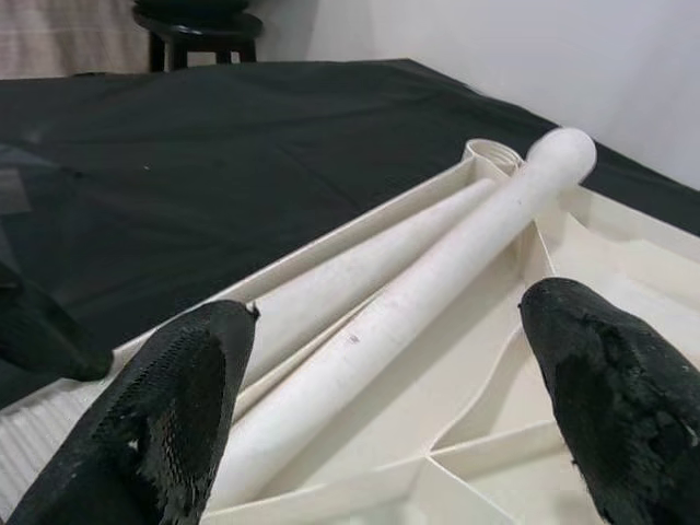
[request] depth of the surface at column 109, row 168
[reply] It's 15.2 inches away.
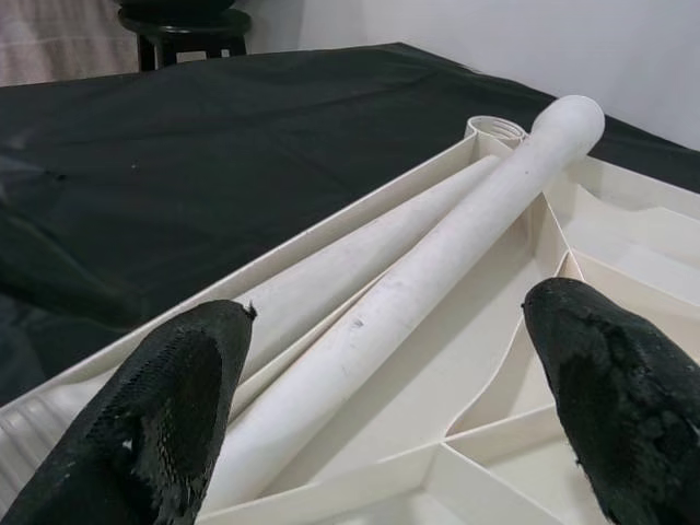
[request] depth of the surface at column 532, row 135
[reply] It's 13.0 inches away.
